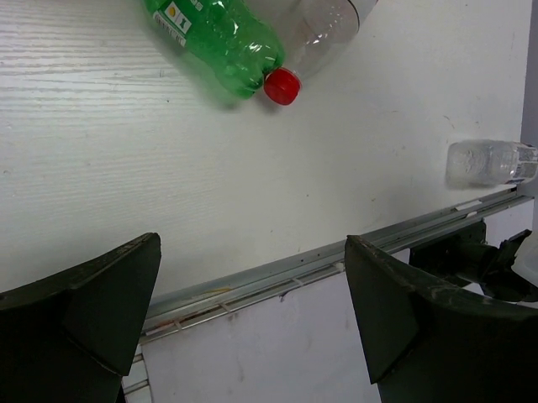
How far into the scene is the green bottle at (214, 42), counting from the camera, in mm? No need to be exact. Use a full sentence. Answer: The z-distance from the camera to the green bottle at (214, 42) is 254 mm.
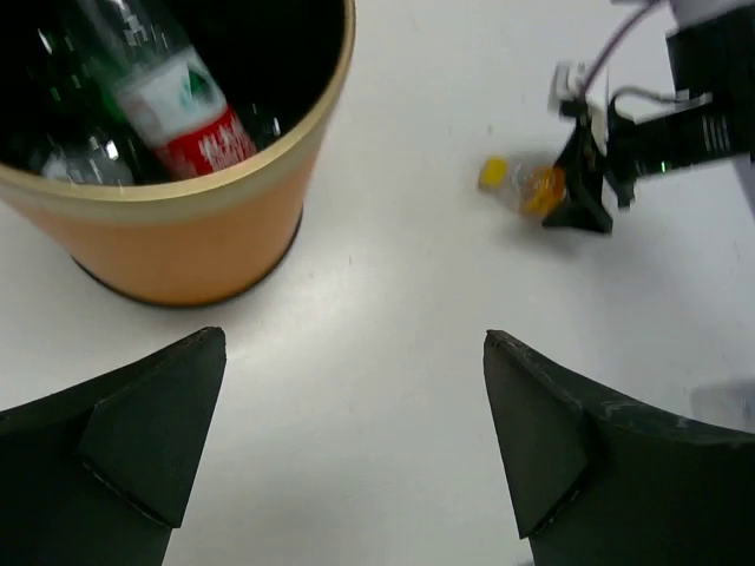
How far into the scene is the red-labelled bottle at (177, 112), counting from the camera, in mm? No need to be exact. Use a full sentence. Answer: The z-distance from the camera to the red-labelled bottle at (177, 112) is 290 mm.
